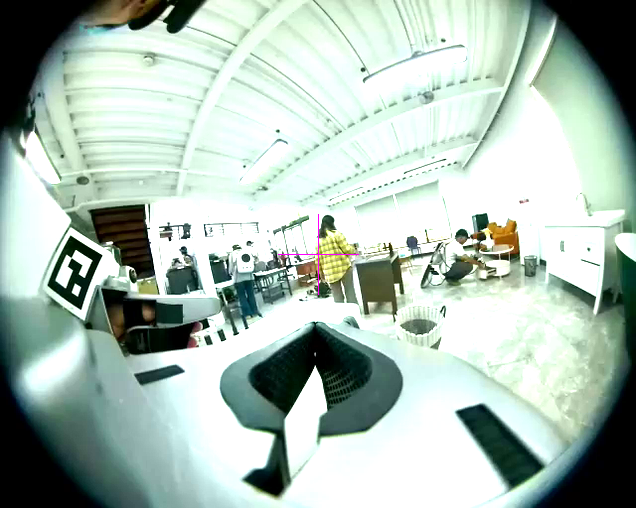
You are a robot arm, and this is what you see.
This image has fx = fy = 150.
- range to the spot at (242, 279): 8.2 feet
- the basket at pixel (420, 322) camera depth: 3.6 feet
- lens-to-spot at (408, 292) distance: 7.5 feet
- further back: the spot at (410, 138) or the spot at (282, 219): the spot at (282, 219)
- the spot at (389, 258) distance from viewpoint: 6.0 feet
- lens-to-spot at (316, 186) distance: 13.7 feet
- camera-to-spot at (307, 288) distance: 14.1 feet
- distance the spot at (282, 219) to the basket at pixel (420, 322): 18.0 feet
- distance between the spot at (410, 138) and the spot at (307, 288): 14.7 feet
